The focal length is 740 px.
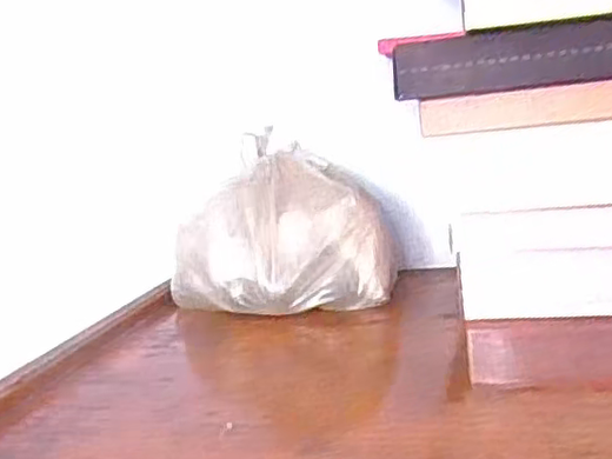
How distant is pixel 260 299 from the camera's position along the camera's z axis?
2.546ft

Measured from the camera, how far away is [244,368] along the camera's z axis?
0.694 m

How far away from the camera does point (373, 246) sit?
79.1cm

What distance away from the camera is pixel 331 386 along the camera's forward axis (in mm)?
655

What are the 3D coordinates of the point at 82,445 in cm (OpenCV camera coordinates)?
(-15.4, 14.9, 50.5)

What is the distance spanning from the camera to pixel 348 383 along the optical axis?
66.2 cm

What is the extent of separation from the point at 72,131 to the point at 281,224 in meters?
0.593

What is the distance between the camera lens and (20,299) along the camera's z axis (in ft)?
4.175

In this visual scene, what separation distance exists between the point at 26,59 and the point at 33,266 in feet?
1.155

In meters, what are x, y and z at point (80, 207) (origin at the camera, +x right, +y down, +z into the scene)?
(-0.391, -0.038, 1.269)

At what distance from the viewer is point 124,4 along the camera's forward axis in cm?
116.2

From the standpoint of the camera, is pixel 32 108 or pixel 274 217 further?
pixel 32 108

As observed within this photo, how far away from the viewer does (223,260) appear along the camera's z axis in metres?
0.828

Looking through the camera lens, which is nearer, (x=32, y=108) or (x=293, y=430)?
(x=293, y=430)

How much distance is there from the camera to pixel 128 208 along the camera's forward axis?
1.268 meters

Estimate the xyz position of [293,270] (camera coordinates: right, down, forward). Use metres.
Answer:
(-0.013, 0.043, 0.776)

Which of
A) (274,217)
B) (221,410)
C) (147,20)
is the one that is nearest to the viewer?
(221,410)

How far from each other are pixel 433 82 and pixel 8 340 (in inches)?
35.82

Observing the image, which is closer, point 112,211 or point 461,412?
point 461,412

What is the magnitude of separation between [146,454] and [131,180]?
0.825m

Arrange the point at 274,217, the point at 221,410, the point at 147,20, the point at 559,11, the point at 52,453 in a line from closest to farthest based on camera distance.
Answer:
the point at 52,453
the point at 221,410
the point at 559,11
the point at 274,217
the point at 147,20

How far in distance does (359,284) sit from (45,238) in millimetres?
703

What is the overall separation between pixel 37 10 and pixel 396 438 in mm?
962
